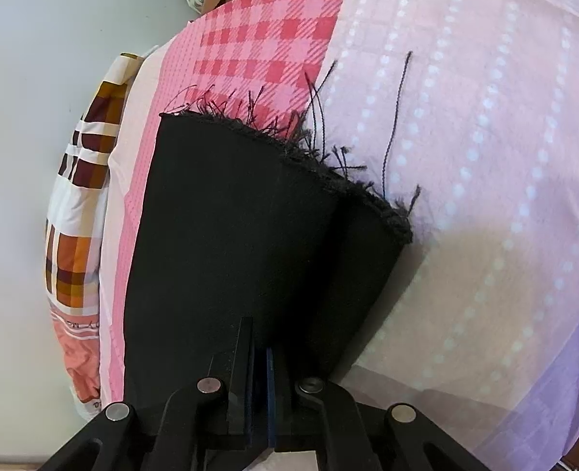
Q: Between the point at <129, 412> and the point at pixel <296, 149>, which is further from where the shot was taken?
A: Between the point at pixel <296, 149> and the point at <129, 412>, the one lying at greater depth is the point at pixel <296, 149>.
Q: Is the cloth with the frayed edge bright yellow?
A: No, it's black.
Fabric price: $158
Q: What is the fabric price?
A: The fabric price is $158.
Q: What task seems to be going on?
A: The gripper seems to be handling or folding a piece of cloth.
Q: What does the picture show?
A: A close wrist-camera view of a folded black cloth with a frayed edge, lying on pink and white patterned fabric, with dark gripper parts at the bottom.
